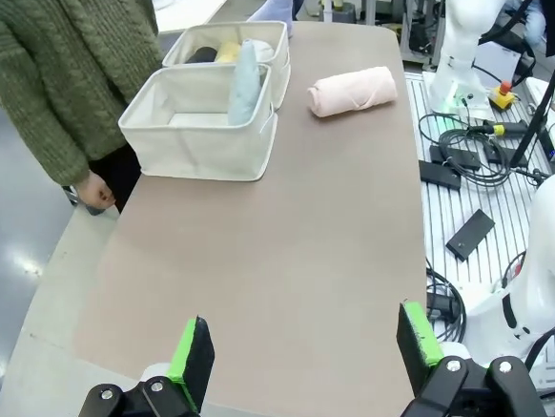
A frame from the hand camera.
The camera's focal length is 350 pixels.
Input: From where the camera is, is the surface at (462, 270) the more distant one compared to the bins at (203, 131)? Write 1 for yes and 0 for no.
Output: 1
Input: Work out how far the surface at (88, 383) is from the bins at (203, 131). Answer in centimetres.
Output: 131.7 cm.
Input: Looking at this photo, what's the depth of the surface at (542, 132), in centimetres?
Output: 90.2 cm.
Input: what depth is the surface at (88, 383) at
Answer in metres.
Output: 1.233 m.
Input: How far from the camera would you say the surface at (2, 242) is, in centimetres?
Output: 176.5 cm.
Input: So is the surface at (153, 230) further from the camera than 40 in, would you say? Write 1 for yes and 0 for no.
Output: 0
